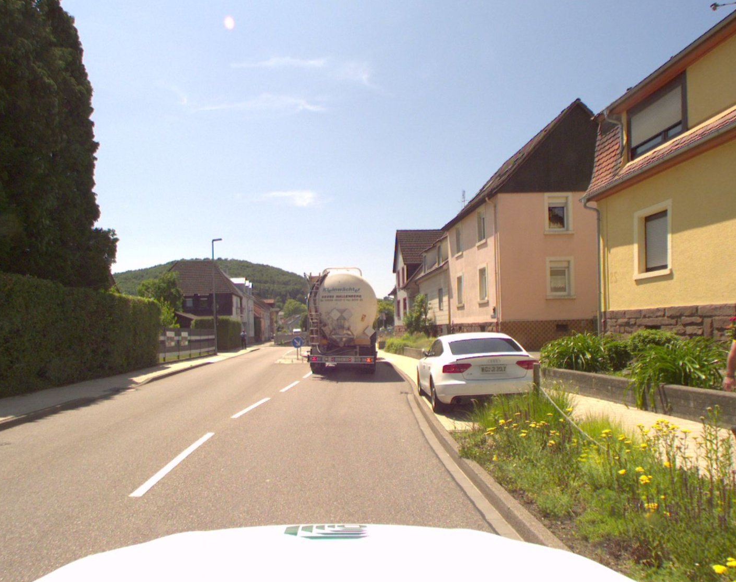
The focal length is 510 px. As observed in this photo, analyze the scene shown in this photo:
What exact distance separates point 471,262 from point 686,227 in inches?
615

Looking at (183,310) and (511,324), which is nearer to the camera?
(511,324)

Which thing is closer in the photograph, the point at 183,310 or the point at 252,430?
the point at 252,430

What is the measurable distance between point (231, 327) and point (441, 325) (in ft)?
58.7

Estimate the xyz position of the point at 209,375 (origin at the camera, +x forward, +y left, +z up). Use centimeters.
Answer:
(1837, 601, -315)

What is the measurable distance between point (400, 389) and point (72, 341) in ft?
30.9

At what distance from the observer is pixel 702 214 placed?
11.7 m

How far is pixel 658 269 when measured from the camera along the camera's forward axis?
1329 centimetres

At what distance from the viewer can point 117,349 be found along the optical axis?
16.8 m

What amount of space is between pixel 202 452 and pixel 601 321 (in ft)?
40.5

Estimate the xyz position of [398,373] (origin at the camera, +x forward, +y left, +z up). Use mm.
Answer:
(20209, -1119, -3274)

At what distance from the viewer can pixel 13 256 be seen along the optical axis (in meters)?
12.2

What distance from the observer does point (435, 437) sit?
7.48 m

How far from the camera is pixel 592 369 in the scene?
12509mm

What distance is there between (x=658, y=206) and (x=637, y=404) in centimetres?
623

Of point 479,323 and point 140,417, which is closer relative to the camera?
point 140,417

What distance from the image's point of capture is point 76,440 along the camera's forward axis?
23.0 ft

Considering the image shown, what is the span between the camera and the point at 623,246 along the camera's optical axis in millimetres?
14389

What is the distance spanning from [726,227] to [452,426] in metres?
7.44

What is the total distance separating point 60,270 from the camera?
44.8 feet

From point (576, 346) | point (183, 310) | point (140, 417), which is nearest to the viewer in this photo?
point (140, 417)

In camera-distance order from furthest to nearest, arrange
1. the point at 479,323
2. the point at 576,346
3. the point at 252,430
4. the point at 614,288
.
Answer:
the point at 479,323, the point at 614,288, the point at 576,346, the point at 252,430

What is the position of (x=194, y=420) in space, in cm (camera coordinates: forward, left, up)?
(853, 308, -226)
